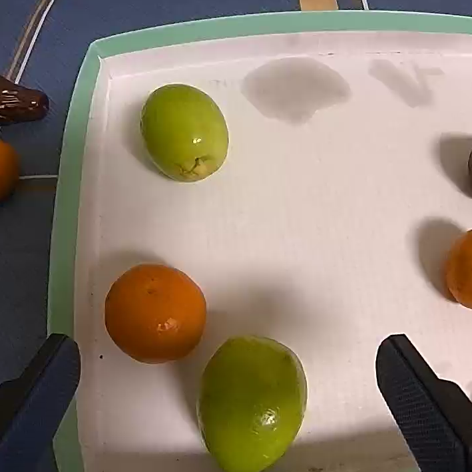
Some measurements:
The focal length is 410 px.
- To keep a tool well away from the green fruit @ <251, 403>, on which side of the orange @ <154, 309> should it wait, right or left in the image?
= left
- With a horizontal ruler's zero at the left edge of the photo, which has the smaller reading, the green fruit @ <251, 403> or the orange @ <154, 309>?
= the orange
